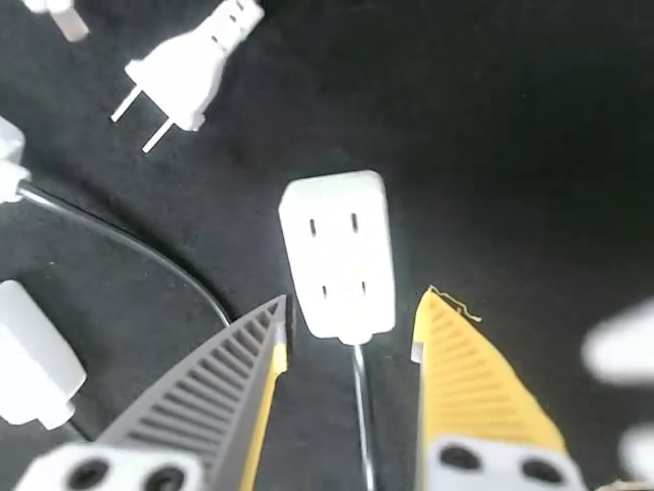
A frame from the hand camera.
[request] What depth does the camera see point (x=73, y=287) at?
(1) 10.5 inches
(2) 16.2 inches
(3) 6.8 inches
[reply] (3) 6.8 inches
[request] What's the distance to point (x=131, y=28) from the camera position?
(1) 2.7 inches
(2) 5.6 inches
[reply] (2) 5.6 inches
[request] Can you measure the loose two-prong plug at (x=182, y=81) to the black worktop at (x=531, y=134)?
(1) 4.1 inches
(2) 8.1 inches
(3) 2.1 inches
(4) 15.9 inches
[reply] (1) 4.1 inches
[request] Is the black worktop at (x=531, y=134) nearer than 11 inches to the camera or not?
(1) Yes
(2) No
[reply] (1) Yes
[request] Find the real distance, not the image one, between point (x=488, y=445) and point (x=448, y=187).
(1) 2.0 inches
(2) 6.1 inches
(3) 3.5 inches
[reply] (3) 3.5 inches
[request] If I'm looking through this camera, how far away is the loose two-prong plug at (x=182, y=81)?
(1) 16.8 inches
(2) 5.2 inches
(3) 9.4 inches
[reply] (2) 5.2 inches
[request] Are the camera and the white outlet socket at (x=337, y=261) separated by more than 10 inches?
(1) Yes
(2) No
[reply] (2) No
